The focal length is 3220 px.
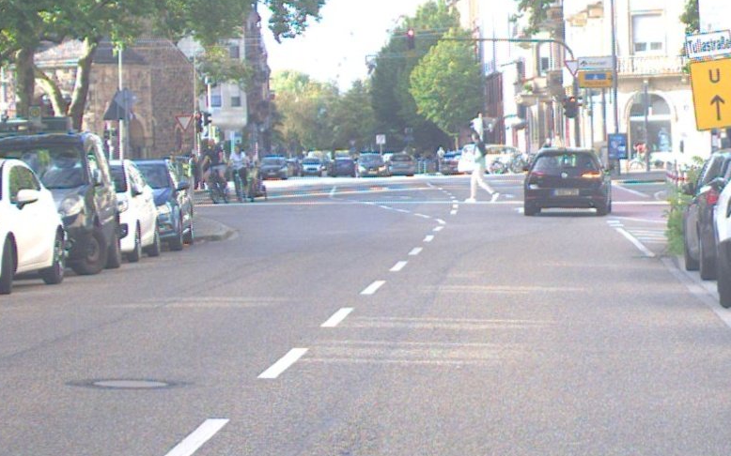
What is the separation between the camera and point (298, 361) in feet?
72.6

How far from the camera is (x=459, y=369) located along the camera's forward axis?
2146 centimetres

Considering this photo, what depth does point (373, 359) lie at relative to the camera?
2227 centimetres

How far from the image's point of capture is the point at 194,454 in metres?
15.6

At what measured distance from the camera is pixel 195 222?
1954 inches

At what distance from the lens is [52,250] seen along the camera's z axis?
35285mm

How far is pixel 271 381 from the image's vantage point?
795 inches

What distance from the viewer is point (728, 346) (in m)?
24.1
